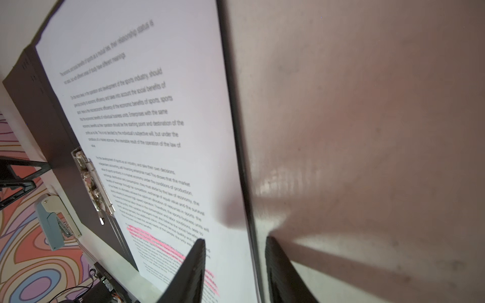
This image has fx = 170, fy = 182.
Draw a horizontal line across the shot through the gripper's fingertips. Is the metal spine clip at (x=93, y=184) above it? Yes.
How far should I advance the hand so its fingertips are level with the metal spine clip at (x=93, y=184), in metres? I'd say 0.11 metres.
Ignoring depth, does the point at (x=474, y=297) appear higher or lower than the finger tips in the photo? In the photo, the point at (x=474, y=297) appears lower than the finger tips.
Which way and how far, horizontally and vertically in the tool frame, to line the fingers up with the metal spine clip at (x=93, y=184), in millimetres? You'd move 173 millimetres to the left and 44 millimetres down.
